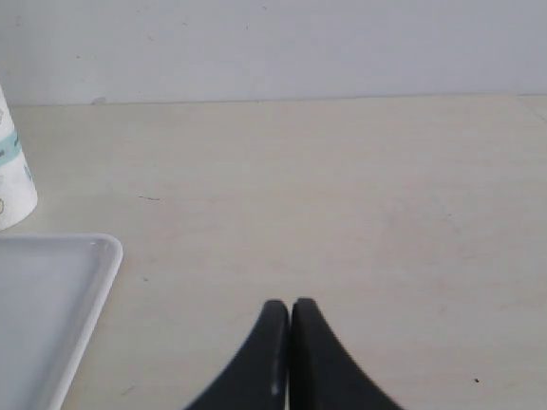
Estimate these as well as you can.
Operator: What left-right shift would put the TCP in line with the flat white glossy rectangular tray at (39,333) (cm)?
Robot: 17.0 centimetres left, approximately.
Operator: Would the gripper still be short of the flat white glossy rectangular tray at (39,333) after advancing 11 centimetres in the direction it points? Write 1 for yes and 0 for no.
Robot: 1
